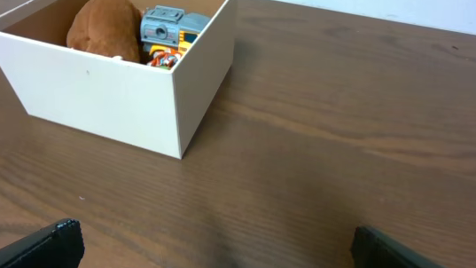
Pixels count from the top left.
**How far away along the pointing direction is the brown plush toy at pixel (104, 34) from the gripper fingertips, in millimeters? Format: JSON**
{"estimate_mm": 257}

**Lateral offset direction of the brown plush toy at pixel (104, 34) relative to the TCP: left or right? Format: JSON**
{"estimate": "left"}

